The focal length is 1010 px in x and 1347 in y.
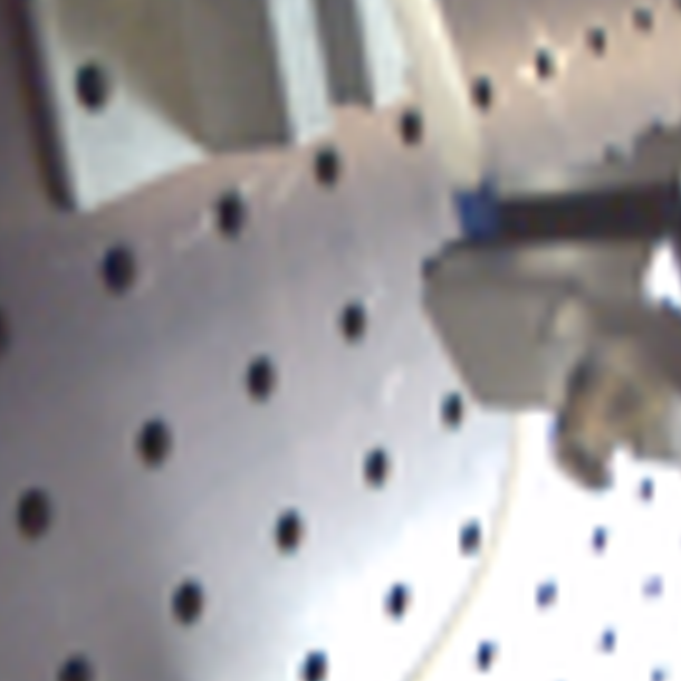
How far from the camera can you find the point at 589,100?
10.19 inches

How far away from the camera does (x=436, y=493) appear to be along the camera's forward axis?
0.227 m

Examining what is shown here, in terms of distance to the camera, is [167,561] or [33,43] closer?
[33,43]

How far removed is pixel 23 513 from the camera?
0.554 feet

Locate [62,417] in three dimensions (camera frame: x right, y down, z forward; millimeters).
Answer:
(-47, 10, 166)

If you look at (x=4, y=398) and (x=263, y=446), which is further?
(x=263, y=446)

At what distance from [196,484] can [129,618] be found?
0.023 meters

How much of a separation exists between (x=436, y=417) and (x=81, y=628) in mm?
90

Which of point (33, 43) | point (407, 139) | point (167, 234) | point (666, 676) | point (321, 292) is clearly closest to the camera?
point (33, 43)

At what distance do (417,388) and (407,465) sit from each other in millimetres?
13

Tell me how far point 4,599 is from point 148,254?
2.04 inches

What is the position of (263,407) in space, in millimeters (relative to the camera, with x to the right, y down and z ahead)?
(-15, 10, 194)

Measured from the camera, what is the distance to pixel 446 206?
223 mm

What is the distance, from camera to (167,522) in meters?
0.181

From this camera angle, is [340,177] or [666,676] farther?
[666,676]

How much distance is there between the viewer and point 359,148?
206 millimetres

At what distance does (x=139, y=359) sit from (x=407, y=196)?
0.069 m

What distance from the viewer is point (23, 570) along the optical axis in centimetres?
16.3

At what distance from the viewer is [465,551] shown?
0.780ft

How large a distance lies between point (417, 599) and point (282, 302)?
0.214 ft

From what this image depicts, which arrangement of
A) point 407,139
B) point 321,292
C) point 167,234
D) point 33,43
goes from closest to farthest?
1. point 33,43
2. point 167,234
3. point 321,292
4. point 407,139

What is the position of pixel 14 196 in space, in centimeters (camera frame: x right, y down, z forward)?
(-5.3, -1.7, 15.8)

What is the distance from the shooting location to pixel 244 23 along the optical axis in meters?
0.159
